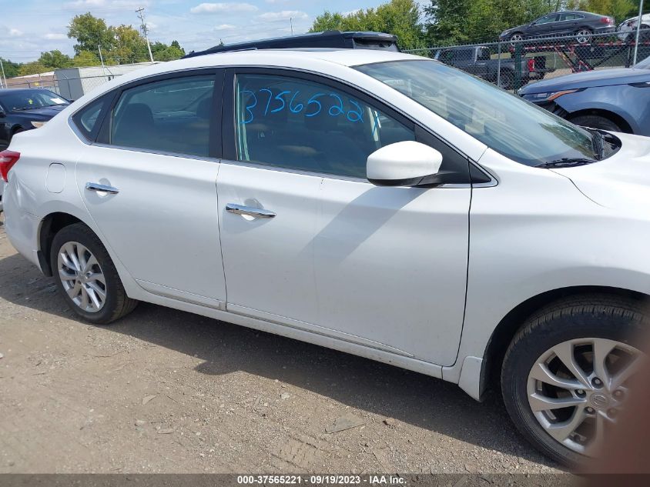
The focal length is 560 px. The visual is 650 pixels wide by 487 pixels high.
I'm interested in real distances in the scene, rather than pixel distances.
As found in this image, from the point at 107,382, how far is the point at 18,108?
1166 centimetres

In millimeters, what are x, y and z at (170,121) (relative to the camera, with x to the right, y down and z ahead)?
(-947, -751, 3452)

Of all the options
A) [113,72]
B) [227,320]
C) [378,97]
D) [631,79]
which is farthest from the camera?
[113,72]

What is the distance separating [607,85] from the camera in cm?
653

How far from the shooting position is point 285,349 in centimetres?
363

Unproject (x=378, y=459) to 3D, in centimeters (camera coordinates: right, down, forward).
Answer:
(25, 100, 261)

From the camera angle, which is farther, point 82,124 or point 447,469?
point 82,124

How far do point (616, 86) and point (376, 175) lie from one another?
534 cm

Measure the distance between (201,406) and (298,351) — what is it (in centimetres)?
75

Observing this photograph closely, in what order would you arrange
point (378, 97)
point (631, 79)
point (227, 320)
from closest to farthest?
1. point (378, 97)
2. point (227, 320)
3. point (631, 79)

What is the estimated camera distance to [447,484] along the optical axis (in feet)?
8.02

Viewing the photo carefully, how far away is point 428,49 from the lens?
46.7ft

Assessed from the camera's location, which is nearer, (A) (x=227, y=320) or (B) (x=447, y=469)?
(B) (x=447, y=469)

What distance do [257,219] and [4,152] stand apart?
2.42 m

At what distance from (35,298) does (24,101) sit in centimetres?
1024

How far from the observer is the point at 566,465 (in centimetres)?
246

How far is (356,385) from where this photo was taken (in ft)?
10.5

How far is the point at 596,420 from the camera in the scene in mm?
2325

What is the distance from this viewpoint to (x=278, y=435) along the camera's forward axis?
111 inches

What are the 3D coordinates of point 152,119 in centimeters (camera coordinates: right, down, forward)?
(-109, -79, 356)

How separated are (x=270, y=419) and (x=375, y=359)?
0.64 metres

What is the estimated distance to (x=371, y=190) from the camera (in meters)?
2.66

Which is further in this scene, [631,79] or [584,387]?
[631,79]
